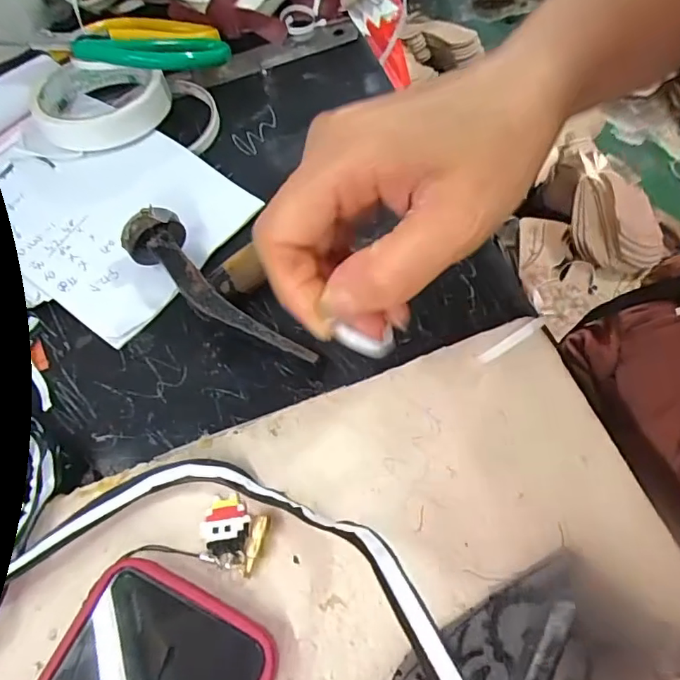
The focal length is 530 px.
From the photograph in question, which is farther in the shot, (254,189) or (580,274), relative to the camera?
(580,274)

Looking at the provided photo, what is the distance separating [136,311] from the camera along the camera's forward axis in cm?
31.4

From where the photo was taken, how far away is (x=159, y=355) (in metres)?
0.304

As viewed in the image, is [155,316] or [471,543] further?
[155,316]

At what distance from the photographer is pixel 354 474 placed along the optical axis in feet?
0.778

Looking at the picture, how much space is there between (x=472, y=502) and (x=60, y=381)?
23.3 cm

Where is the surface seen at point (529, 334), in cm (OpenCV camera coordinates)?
(9.2, -0.3, 25.8)

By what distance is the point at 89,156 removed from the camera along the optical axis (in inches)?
13.95

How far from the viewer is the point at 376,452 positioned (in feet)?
0.791

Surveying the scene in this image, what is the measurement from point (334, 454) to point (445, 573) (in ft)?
0.223

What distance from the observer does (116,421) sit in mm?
284

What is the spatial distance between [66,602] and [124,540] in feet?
0.108

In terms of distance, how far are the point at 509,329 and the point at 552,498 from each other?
0.081 metres

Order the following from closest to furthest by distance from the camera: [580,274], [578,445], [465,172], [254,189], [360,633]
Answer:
1. [465,172]
2. [360,633]
3. [578,445]
4. [254,189]
5. [580,274]

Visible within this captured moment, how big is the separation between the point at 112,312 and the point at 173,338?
42mm

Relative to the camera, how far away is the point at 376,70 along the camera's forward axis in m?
0.398

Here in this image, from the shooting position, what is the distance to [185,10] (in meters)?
0.417

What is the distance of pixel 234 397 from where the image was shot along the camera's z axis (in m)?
0.287

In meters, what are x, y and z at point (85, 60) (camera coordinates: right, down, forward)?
(-0.176, -0.193, 0.366)

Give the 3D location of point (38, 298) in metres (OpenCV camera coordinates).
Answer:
(-0.179, -0.024, 0.315)

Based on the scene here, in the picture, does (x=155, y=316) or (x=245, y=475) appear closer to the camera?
(x=245, y=475)

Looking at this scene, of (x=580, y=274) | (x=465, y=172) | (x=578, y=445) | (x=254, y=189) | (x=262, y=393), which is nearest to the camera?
(x=465, y=172)

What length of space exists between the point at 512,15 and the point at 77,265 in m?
1.803
